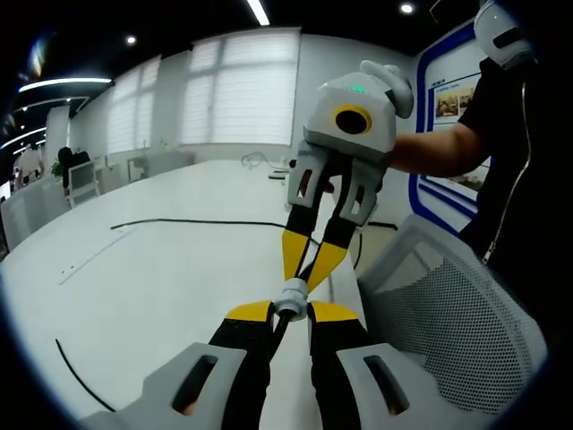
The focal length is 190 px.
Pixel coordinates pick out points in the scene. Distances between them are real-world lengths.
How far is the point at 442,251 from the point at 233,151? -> 254.9 centimeters
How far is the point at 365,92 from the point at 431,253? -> 23.0 centimeters
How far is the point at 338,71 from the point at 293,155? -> 128.2 centimeters
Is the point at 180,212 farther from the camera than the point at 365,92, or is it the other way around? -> the point at 180,212
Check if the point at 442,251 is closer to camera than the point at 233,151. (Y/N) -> Y
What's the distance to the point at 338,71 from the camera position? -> 178.5 centimeters
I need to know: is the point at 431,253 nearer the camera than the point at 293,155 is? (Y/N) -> Y
